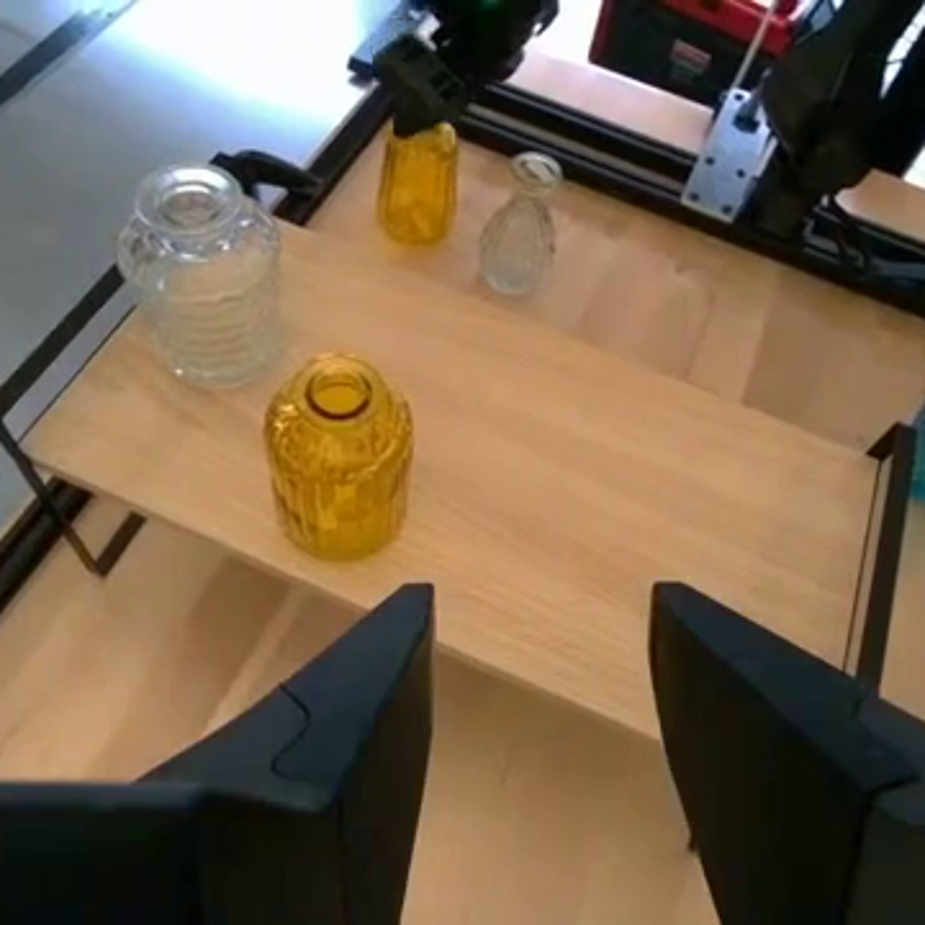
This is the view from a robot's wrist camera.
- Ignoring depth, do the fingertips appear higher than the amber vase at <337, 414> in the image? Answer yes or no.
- no
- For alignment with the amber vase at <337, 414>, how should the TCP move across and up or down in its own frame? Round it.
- 6 cm to the left and 3 cm down
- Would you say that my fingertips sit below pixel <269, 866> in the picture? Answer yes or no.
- no
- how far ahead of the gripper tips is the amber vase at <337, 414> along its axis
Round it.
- 21 cm
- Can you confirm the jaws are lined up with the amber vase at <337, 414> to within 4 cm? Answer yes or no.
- no
